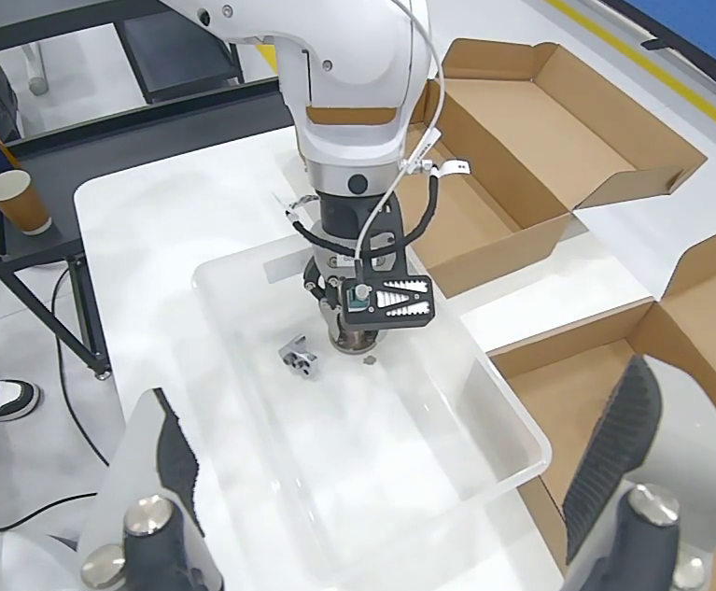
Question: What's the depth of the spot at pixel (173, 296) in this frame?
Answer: 51.7 cm, roughly.

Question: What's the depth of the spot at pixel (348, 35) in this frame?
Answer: 29.5 cm, roughly.

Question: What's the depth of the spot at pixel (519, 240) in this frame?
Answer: 49.4 cm, roughly.

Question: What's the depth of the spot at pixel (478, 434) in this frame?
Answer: 40.5 cm, roughly.

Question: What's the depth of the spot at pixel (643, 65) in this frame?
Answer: 194.4 cm, roughly.

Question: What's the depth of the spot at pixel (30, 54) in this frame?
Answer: 180.1 cm, roughly.

